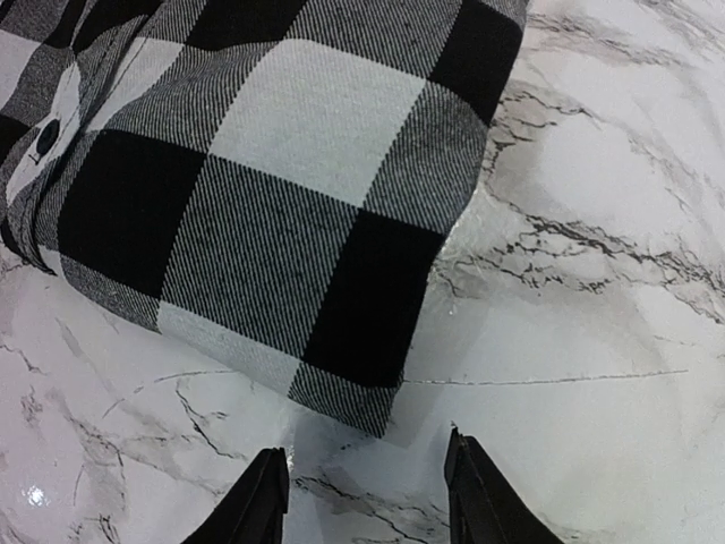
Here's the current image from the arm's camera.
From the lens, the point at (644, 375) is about 103 mm away.
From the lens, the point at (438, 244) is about 88 mm away.
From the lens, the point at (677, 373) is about 102 mm away.
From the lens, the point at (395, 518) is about 104 mm away.
